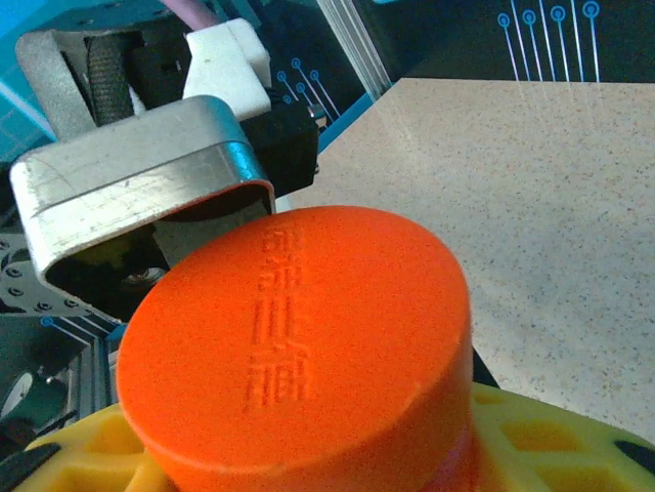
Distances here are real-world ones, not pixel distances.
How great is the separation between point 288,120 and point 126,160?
0.114 feet

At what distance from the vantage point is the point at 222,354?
5.6 centimetres

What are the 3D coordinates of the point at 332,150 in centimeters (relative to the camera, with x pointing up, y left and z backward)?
(18.0, -0.6, -72.2)

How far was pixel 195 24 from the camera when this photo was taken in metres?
0.107

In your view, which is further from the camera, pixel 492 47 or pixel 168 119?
pixel 492 47

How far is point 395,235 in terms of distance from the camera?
0.228 ft

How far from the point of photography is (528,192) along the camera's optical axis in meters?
0.417

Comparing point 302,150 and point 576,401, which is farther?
point 576,401

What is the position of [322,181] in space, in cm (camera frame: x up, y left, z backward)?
(11.3, 1.0, -66.4)

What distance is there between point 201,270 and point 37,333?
795mm

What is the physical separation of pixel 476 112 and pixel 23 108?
0.646m

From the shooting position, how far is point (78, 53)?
0.414 feet

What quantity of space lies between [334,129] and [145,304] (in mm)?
776

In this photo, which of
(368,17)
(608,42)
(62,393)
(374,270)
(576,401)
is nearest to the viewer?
(374,270)

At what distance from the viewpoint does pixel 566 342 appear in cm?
30.3

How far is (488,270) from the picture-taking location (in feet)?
1.254

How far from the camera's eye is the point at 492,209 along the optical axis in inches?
16.86

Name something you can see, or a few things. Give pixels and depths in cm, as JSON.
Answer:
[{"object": "orange cap", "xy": [297, 358], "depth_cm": 5.3}]
